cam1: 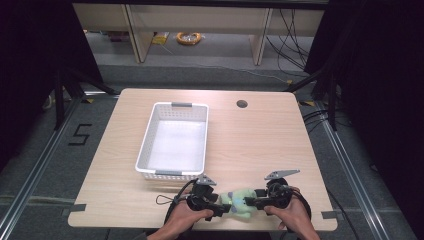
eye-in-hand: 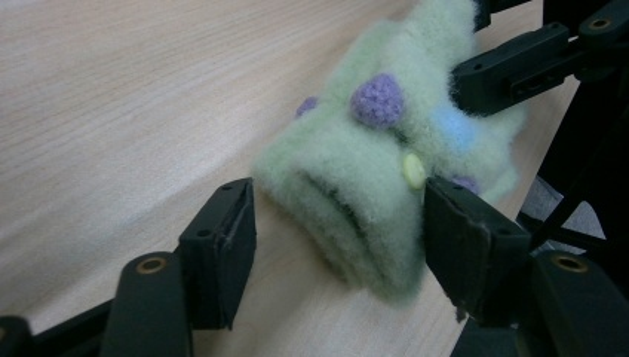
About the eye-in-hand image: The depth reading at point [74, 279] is 8 cm.
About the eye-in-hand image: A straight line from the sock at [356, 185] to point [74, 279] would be 8 cm long.
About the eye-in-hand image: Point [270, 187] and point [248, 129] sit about 3 cm from each other.
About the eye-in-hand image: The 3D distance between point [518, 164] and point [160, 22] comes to 20 cm.
